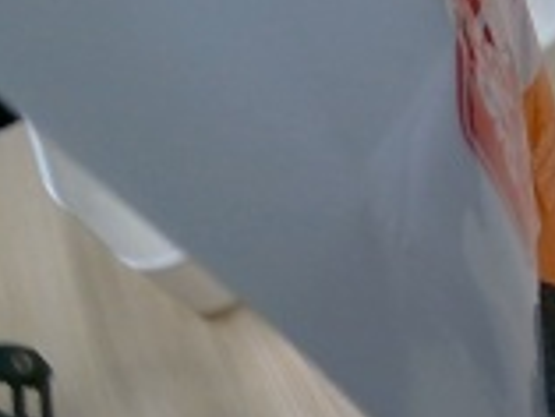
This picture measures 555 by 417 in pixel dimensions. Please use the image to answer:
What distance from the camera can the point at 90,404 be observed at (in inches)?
14.45

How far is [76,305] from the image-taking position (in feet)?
1.363

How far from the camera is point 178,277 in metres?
0.336

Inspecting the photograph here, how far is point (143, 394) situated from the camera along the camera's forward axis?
0.358m

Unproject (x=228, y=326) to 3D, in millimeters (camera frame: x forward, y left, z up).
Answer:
(364, 22, -55)

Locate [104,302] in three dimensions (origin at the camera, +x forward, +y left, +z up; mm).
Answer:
(408, 85, -48)

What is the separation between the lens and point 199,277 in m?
0.338

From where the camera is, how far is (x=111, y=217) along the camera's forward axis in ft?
1.213

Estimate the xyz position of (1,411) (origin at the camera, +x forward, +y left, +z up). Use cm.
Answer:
(25.8, 8.5, -6.5)

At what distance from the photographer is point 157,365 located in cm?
36.5

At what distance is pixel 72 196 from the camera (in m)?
0.339

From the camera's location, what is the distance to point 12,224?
0.482 meters
